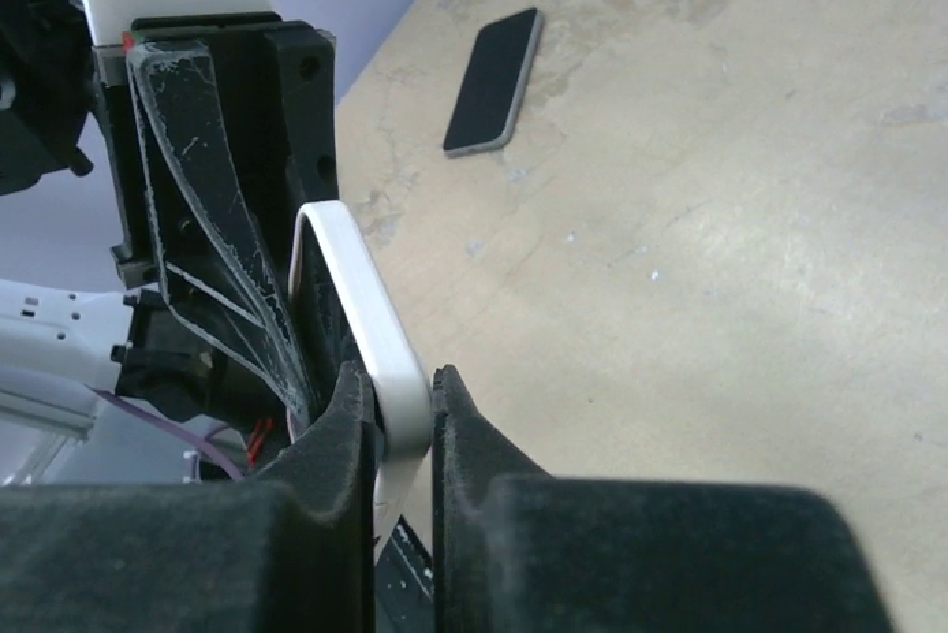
Query: Tell me how much farther the gripper must advance to line up with the phone at pixel 481,127.
Result: 36.7 cm
Query: From the jaws, how far left or right is the phone at pixel 481,127?
Result: right by 6.0 cm
